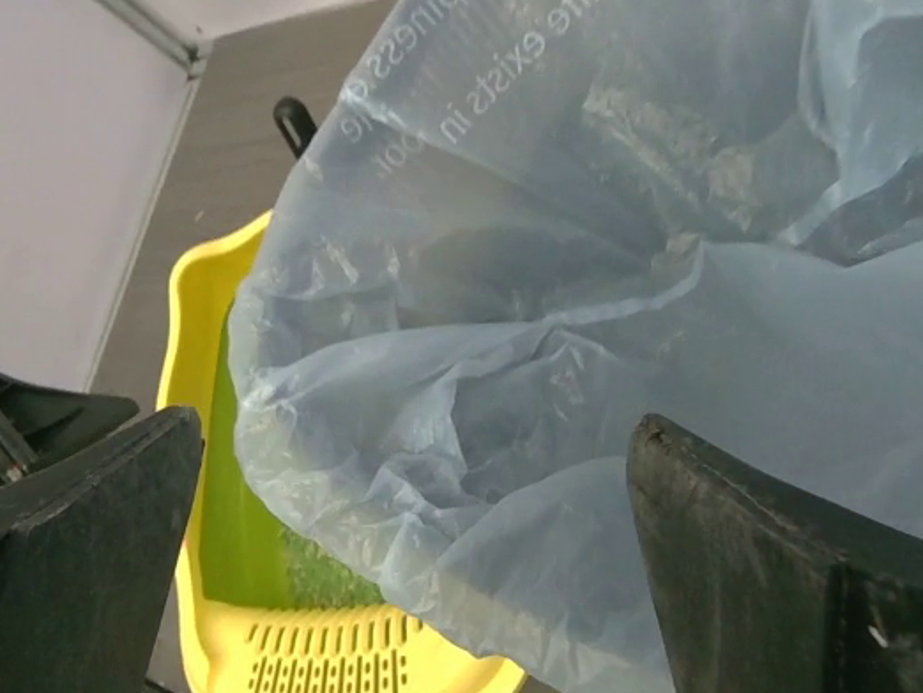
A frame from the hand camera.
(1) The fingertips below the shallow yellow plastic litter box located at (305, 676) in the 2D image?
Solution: no
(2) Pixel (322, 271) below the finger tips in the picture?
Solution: no
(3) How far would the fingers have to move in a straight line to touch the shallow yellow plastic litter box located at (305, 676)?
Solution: 370 millimeters
